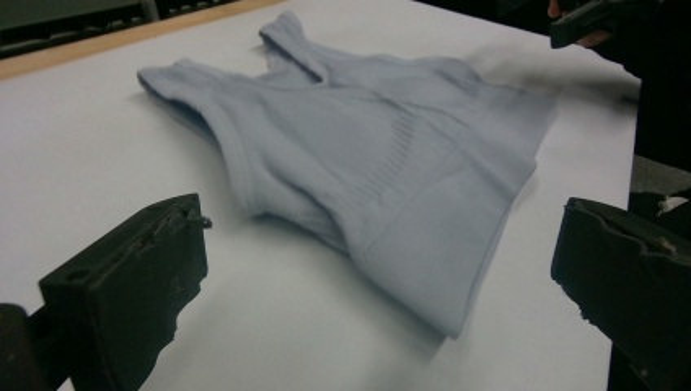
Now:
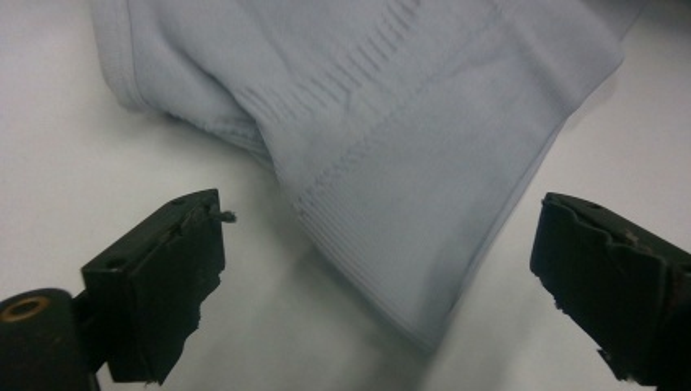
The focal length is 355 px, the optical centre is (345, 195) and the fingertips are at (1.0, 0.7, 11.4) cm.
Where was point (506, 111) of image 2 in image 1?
[473, 200]
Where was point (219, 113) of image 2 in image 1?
[304, 210]
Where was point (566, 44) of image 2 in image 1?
[500, 159]
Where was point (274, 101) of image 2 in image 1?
[340, 200]
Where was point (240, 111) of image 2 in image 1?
[319, 208]
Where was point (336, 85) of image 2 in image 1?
[371, 190]
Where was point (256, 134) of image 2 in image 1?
[328, 221]
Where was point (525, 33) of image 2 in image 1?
[475, 154]
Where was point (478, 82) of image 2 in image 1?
[453, 184]
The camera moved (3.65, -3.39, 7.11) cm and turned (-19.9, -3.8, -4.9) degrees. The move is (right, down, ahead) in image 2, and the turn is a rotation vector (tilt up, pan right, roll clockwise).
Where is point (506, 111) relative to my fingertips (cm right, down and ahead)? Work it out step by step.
Same point in image 1: (473, 200)
Lens distortion: small
Without the rotation = (473, 200) rotated by (19.9, 3.8, 4.9) degrees = (513, 84)
Shift in y = 84 - 111 = -27 px
Pixels from centre = 84 - 195 = -111 px
Depth = (focal length * move down - pixels from centre * move ahead) / shift = (355 * (-3.39) - (-111) * 7.11) / (-27) = (-1203.45 - (-789.21)) / (-27) = -414.24 / (-27) = 15.3 cm
Right of the camera = (x - centre x) * depth / focal length = (506 - 345) * 15.3 / 355 = 6.9 cm
Down from the camera = (y - centre y) * depth / focal length = (111 - 195) * 15.3 / 355 = -3.6 cm
From the fingertips = (right, down, depth) - fingertips = (6.9, -3.6, 15.3) - (1.0, 0.7, 11.4) = (5.9, -4.3, 3.9) cm
Between the fingers? no
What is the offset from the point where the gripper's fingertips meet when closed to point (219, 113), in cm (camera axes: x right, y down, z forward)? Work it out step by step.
Same point in image 1: (304, 210)
Lens distortion: small
Without the rotation = (304, 210) rotated by (19.9, 3.8, 4.9) degrees = (331, 81)
Shift in x = 331 - 219 = 112 px
Pixels from centre = 331 - 345 = -14 px
Depth = (focal length * move right - pixels from centre * move ahead) / shift = (355 * 3.65 - (-14) * 7.11) / 112 = (1295.75 - (-99.54)) / 112 = 1395.29 / 112 = 12.5 cm
Right of the camera = (x - centre x) * depth / focal length = (219 - 345) * 12.5 / 355 = -4.4 cm
Down from the camera = (y - centre y) * depth / focal length = (113 - 195) * 12.5 / 355 = -2.9 cm
From the fingertips = (right, down, depth) - fingertips = (-4.4, -2.9, 12.5) - (1.0, 0.7, 11.4) = (-5.4, -3.6, 1.1) cm
Between the fingers? no
